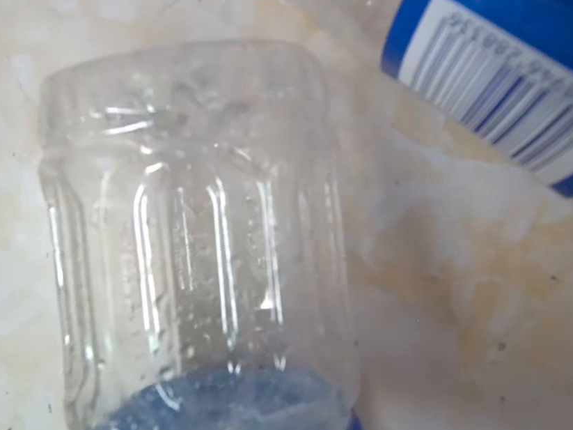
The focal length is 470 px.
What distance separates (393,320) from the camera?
0.131 metres

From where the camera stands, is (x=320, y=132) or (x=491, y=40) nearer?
(x=491, y=40)

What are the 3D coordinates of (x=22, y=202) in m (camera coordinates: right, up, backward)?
(-0.085, 0.004, -0.139)

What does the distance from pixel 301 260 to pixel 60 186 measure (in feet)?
0.252

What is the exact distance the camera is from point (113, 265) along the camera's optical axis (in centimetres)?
13.5

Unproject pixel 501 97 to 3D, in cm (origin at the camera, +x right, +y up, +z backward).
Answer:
(3.3, 1.7, -7.8)

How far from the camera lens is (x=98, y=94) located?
0.438 ft

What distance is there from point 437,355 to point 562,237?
4.1 centimetres

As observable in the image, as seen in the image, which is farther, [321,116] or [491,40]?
[321,116]

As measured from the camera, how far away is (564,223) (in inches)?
4.92

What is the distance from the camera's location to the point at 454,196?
12.7cm

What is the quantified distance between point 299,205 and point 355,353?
0.041 m

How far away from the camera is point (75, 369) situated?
0.464 feet

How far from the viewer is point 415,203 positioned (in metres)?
0.128

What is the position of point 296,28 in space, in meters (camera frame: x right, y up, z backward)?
(0.002, 0.047, -0.127)

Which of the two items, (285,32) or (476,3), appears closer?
(476,3)

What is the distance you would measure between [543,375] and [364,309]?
0.046 meters

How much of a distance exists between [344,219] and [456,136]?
3.4 centimetres

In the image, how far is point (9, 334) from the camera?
5.62 inches

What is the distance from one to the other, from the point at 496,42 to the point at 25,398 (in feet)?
0.520

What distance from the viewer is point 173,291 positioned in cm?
13.0
